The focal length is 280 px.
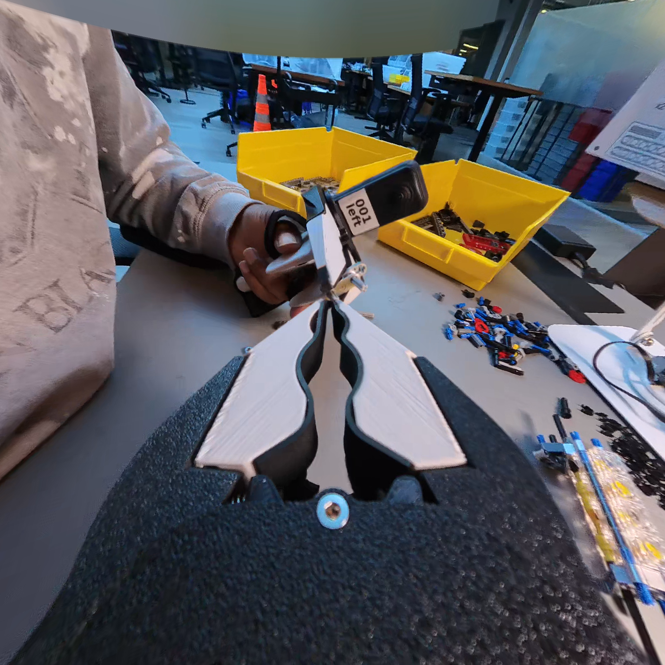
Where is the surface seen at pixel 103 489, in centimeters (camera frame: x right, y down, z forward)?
(-14.0, 9.7, 17.1)

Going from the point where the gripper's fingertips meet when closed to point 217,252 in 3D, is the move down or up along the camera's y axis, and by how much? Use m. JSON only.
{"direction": "up", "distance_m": 0.074}

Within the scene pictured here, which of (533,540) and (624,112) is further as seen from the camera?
(624,112)

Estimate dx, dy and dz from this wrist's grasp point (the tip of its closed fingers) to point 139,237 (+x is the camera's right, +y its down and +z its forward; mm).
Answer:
(-246, -107, 203)

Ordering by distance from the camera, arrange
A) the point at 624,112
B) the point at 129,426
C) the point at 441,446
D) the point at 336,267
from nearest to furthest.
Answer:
1. the point at 441,446
2. the point at 336,267
3. the point at 129,426
4. the point at 624,112

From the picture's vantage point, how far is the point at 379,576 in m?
0.044

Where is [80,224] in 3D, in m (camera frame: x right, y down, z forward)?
(-0.200, -0.085, 0.221)

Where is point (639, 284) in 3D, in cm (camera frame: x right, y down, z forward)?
(205.0, -32.3, 186.3)

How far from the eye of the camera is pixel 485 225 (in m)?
0.592

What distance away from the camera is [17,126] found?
6.88 inches

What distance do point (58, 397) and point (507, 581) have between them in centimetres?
26.0

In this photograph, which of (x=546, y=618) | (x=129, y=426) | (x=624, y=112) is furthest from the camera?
(x=624, y=112)

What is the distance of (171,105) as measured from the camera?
13.037ft

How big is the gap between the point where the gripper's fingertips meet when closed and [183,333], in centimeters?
18.8

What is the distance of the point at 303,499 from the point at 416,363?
0.463ft

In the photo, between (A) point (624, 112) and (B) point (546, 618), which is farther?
(A) point (624, 112)

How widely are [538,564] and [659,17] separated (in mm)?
5603

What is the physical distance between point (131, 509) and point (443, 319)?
1.131ft

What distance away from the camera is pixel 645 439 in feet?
0.829

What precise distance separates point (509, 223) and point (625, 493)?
53.0 cm

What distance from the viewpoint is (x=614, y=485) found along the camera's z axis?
0.178 meters

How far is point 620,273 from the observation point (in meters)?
1.745

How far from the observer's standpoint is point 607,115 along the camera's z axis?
3434 mm

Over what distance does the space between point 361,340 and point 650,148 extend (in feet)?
1.181

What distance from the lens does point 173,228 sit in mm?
324

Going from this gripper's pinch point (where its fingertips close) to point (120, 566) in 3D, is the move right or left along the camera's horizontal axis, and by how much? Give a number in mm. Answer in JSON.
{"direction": "left", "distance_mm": 36}

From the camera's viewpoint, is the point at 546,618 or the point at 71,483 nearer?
the point at 546,618
